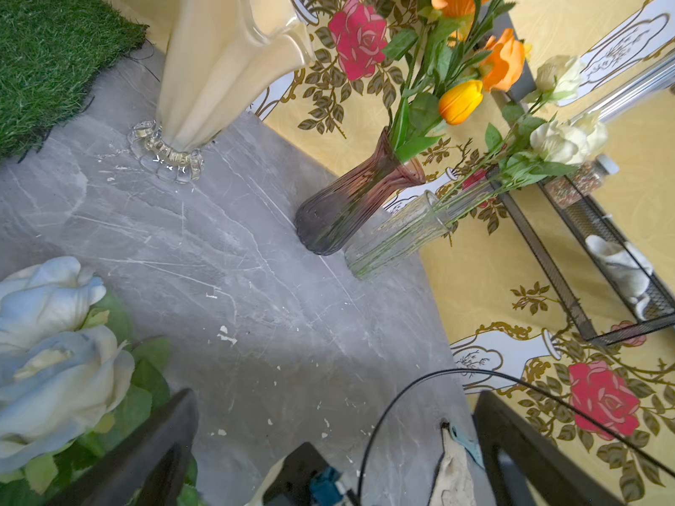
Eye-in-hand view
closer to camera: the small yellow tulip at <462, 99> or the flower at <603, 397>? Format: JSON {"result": "small yellow tulip"}
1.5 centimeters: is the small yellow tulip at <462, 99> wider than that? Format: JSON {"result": true}
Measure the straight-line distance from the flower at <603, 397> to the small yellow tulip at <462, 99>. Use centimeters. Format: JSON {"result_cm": 63.5}
